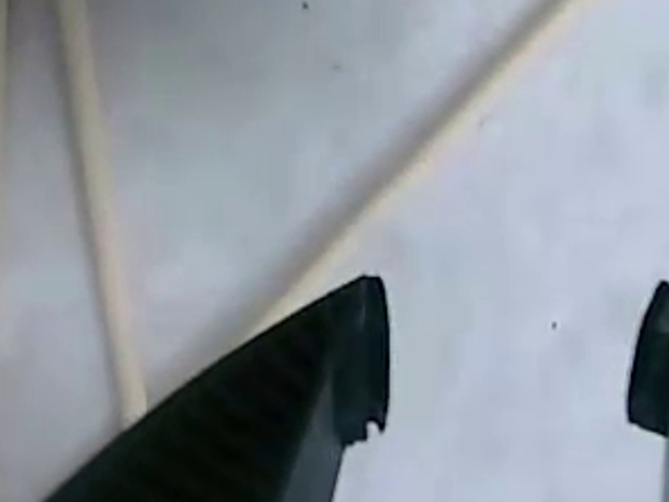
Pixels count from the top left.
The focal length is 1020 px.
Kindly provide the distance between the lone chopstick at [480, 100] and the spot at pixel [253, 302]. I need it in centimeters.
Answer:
Around 5.9 centimeters
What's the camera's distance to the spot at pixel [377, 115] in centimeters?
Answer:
Around 19.6 centimeters
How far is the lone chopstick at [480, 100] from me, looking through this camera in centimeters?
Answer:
Around 19.4 centimeters
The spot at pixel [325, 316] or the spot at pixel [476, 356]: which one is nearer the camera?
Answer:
The spot at pixel [325, 316]
